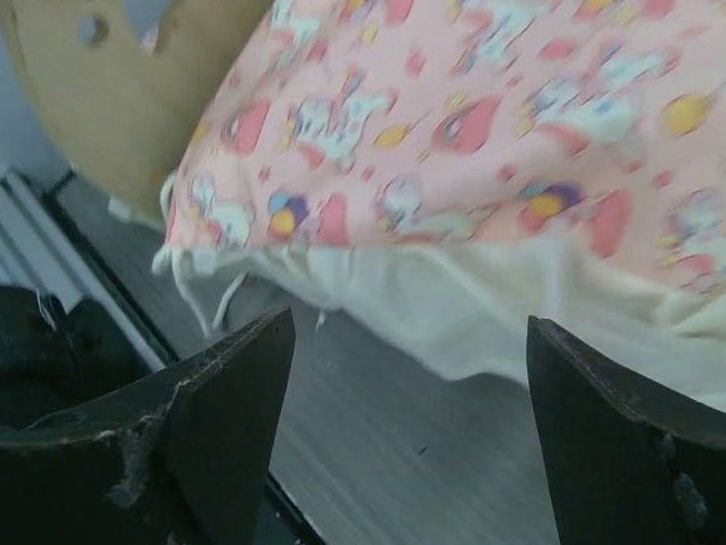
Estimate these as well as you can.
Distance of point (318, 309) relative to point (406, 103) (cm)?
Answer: 19.6 cm
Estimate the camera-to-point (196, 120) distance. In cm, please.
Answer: 36.8 cm
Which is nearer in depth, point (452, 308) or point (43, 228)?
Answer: Point (452, 308)
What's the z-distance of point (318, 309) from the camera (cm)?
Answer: 41.5 cm
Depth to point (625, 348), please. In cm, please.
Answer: 20.1 cm
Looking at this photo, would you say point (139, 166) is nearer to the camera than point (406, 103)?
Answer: No
